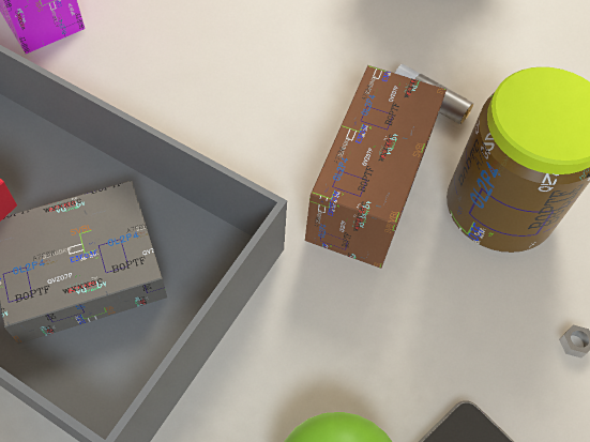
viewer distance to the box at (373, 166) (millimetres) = 525
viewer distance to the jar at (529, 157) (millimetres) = 474
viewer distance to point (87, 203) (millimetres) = 538
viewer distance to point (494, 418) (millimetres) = 513
